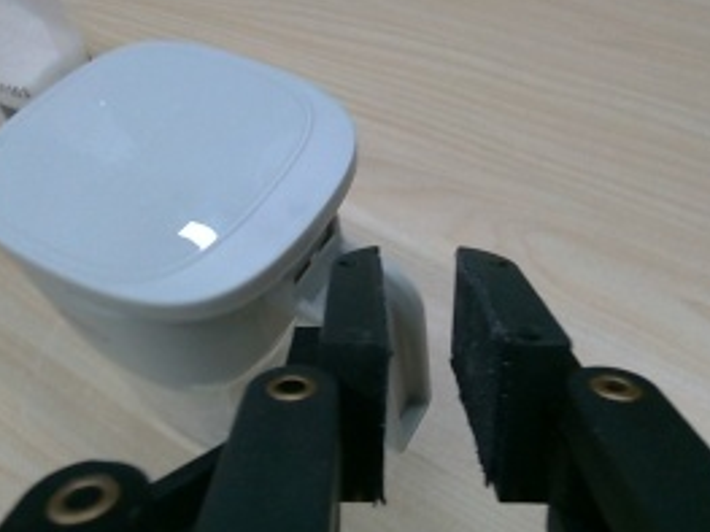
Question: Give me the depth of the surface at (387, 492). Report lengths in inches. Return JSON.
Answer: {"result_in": 7.9}

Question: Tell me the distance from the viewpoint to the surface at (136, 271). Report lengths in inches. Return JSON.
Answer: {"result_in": 4.8}

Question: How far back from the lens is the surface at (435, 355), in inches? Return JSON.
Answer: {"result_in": 9.0}

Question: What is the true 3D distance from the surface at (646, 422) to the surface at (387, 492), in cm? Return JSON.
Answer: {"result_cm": 15.0}

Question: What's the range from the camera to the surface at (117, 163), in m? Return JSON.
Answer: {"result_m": 0.139}

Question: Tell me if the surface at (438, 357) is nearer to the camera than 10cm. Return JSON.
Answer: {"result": false}

